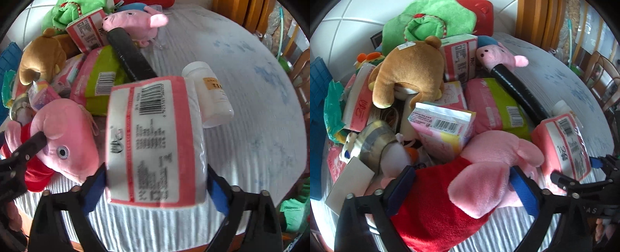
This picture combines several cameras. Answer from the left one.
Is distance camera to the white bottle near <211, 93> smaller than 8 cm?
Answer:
No.
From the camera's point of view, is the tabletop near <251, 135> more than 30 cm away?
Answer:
No.
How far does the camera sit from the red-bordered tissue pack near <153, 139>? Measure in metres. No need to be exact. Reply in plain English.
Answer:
Looking through the camera, the red-bordered tissue pack near <153, 139> is about 0.09 m away.
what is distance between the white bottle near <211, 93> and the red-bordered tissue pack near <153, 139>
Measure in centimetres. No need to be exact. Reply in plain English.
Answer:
The Euclidean distance from the white bottle near <211, 93> to the red-bordered tissue pack near <153, 139> measures 8 cm.
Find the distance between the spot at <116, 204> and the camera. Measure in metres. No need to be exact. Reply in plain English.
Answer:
Along the camera's viewing axis, the spot at <116, 204> is 0.08 m out.
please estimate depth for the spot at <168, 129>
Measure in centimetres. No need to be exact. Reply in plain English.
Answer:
The spot at <168, 129> lies at roughly 9 cm from the camera.
